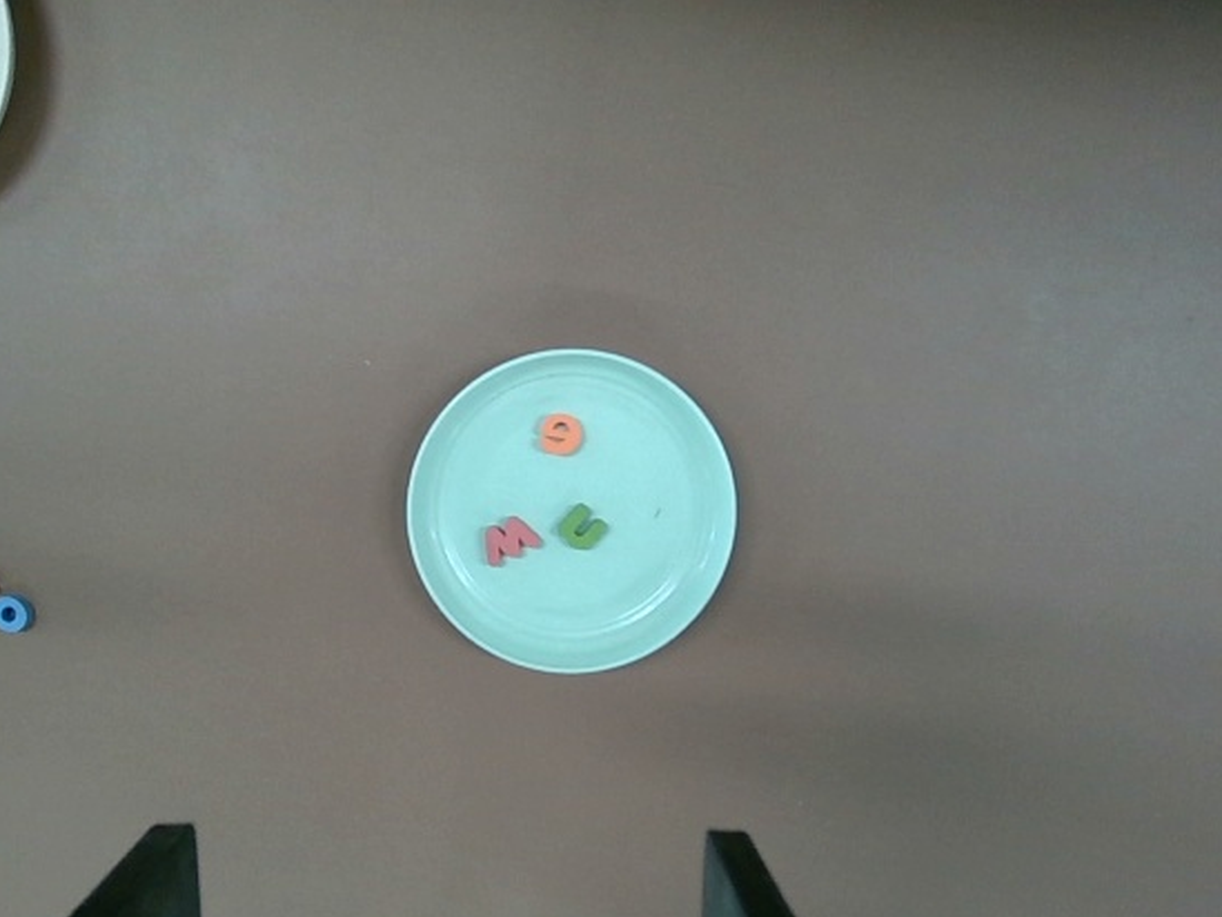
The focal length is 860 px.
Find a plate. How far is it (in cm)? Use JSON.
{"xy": [570, 604], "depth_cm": 55.4}
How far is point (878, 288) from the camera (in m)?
0.509
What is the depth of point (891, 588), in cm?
54.3
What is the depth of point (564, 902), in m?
0.602
